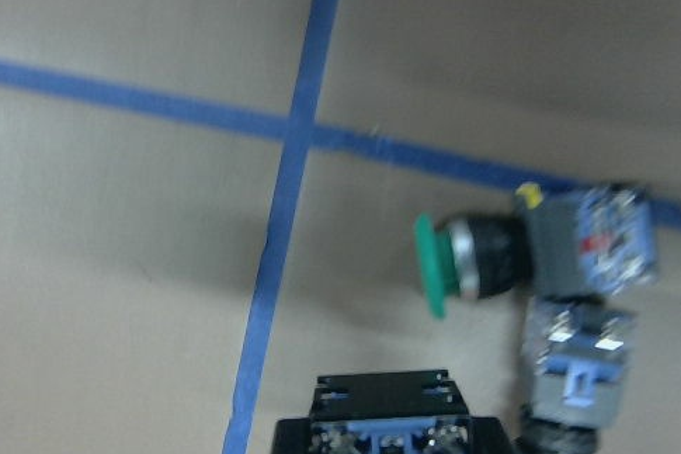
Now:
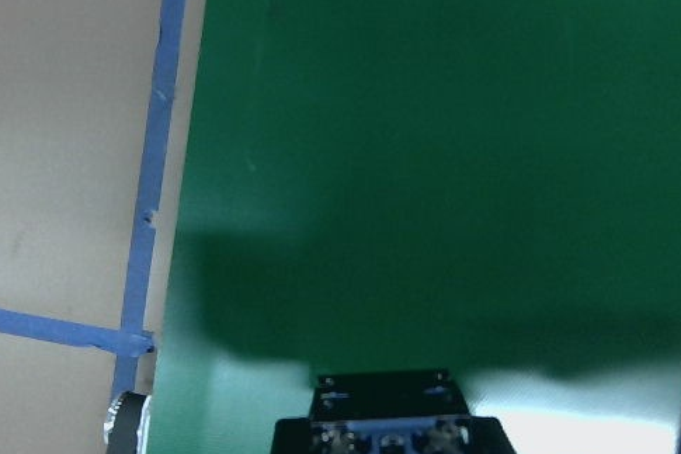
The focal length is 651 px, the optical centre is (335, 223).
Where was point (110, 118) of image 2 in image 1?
out of view
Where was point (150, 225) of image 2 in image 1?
out of view
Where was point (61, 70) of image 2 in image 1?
out of view
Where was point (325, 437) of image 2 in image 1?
moved
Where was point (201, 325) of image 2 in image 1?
out of view
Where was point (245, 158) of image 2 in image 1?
out of view
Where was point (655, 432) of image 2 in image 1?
out of view
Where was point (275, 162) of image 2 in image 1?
out of view
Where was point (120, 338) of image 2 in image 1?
out of view
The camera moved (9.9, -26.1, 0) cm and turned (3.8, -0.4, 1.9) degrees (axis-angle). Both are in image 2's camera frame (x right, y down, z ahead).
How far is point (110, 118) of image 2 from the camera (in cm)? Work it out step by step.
Match in image 1: out of view, so can't triangulate
Estimated depth ≈ 27.3 cm
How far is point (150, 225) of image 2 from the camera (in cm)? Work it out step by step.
Match in image 1: out of view, so can't triangulate
Estimated depth ≈ 27.2 cm
